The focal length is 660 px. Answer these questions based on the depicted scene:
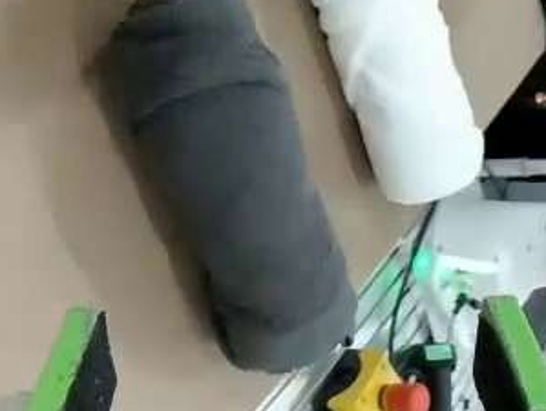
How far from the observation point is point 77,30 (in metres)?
0.301

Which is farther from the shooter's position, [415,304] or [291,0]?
[415,304]

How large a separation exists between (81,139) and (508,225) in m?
0.639

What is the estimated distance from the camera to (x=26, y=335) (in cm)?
28.4

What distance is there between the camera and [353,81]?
0.433m

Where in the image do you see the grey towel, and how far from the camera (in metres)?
(231,170), 0.294 metres

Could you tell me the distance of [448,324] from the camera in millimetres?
836

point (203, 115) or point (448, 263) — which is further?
point (448, 263)

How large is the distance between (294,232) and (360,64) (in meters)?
0.155

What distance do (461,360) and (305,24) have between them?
1.965 feet

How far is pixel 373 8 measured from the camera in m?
0.402

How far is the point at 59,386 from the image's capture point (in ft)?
0.382

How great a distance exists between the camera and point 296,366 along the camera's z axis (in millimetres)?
343

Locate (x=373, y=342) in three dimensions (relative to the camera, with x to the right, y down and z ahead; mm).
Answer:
(116, 161, 759)

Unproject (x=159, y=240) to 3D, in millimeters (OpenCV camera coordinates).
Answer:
(-59, 19, 342)

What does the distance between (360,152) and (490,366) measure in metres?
0.357

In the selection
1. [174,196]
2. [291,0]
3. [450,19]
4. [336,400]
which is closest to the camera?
[174,196]

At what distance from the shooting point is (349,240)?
1.544 feet
